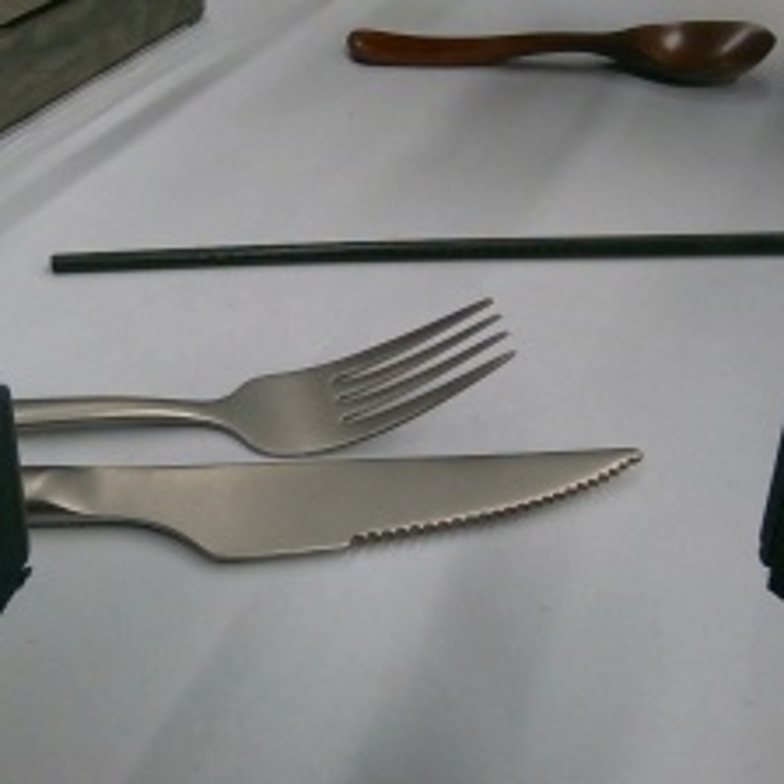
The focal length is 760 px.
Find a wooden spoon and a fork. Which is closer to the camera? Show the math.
Wooden spoon: at (698, 50), depth: about 30.4 cm
Fork: at (306, 411), depth: about 17.3 cm
Compare the depths: 17.3 < 30.4
Closer: fork
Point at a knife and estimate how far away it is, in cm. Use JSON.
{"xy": [250, 512], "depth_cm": 15.3}
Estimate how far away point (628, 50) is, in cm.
30.6
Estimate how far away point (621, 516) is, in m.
0.167
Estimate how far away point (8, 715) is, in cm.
12.4
